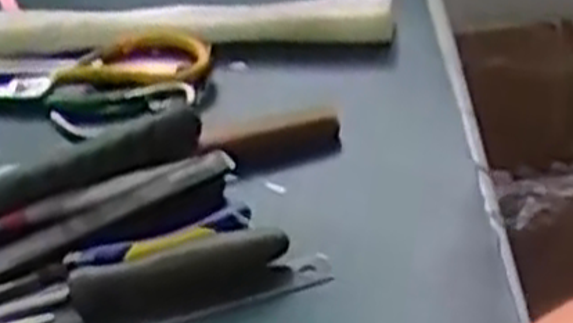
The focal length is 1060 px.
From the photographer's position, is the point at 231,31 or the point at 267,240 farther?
the point at 231,31

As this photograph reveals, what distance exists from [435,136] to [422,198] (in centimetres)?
5.2

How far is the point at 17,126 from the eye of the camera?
2.229 ft

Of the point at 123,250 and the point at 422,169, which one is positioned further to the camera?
the point at 422,169

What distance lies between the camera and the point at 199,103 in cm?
68.6

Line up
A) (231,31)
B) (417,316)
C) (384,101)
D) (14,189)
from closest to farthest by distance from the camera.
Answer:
(417,316)
(14,189)
(384,101)
(231,31)

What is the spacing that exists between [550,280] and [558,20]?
365 mm

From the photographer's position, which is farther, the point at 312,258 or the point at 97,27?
the point at 97,27

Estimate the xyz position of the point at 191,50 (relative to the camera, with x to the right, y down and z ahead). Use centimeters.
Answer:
(-6.1, -7.2, 70.0)

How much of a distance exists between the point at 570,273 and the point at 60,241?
69.0cm

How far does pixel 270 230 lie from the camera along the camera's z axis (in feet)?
1.744

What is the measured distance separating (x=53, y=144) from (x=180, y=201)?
0.152 metres

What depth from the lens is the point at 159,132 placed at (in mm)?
579

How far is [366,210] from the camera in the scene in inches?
22.20

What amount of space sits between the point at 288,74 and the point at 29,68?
6.97 inches

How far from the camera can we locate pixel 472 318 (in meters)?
0.502

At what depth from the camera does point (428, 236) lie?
54.1cm

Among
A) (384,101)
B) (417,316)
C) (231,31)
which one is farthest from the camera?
(231,31)

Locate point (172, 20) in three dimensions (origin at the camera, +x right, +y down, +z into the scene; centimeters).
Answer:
(-7.6, -9.5, 72.0)

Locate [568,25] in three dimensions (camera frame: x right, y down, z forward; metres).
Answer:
(0.358, -0.173, 1.319)

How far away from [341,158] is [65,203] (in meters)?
0.153

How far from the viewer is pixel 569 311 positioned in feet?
0.990

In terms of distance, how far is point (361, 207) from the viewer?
0.567m
